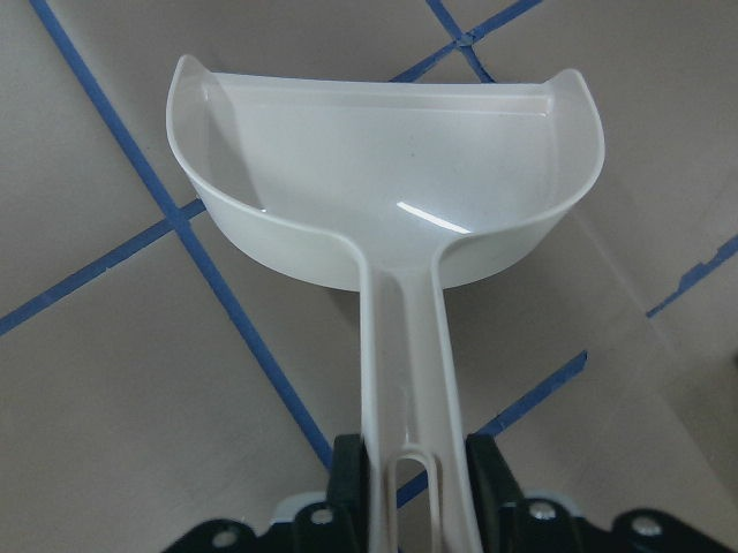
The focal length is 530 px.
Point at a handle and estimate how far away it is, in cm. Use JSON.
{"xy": [411, 417], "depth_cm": 17.5}
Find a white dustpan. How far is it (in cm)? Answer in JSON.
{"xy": [398, 192], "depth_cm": 29.7}
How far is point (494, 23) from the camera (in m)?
0.407
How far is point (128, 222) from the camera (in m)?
0.365
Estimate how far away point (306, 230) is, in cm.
19.7
